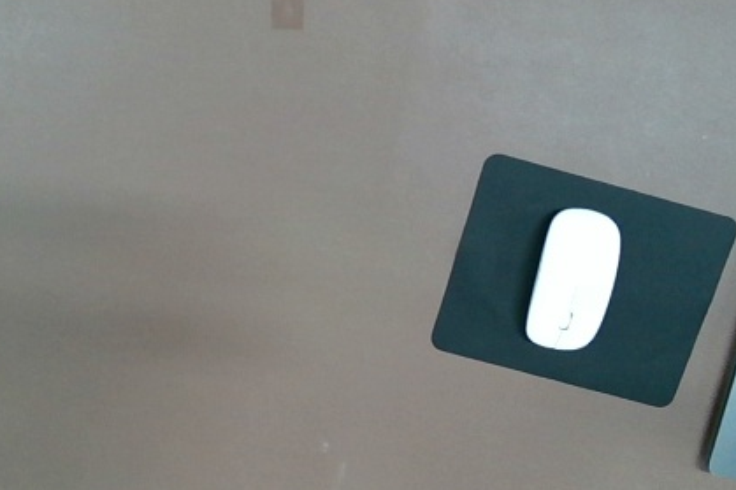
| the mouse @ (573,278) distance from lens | 51.8 cm |
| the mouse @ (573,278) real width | 5.9 cm |
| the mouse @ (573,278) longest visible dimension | 11.1 cm |
